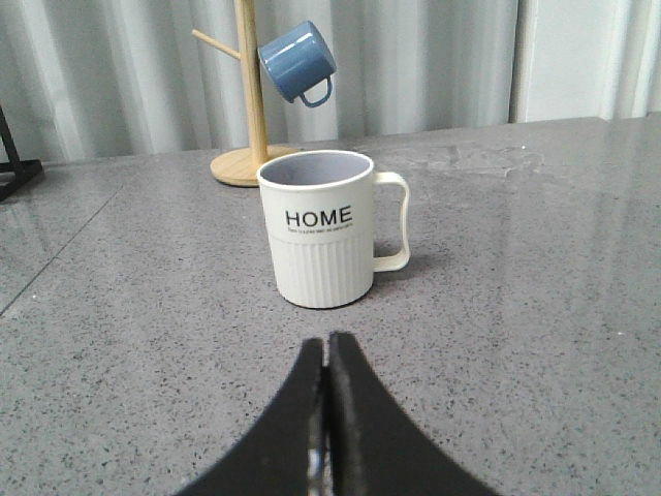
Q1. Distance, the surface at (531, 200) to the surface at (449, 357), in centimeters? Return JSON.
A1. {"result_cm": 26.6}

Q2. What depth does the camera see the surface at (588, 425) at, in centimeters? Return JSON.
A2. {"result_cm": 25.9}

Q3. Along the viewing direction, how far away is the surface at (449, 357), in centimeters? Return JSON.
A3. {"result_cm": 31.1}

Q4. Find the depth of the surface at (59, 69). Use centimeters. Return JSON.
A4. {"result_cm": 70.8}

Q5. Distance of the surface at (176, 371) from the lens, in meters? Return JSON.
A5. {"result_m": 0.318}

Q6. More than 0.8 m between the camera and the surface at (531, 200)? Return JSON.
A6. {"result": false}

